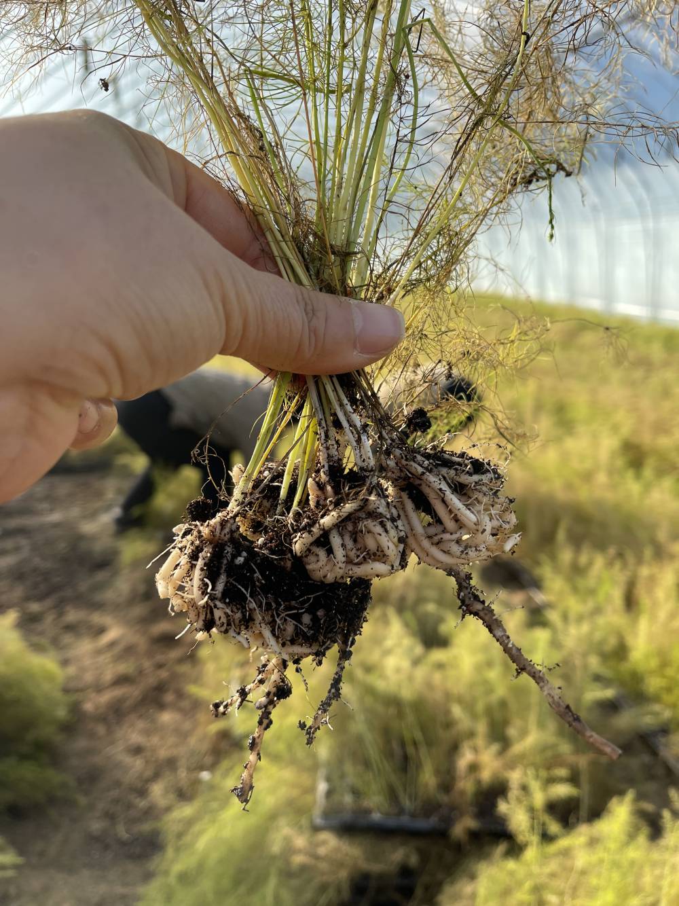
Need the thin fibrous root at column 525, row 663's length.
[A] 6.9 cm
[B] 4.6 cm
A
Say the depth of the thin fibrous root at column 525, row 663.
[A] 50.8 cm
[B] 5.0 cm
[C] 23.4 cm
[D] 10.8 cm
C
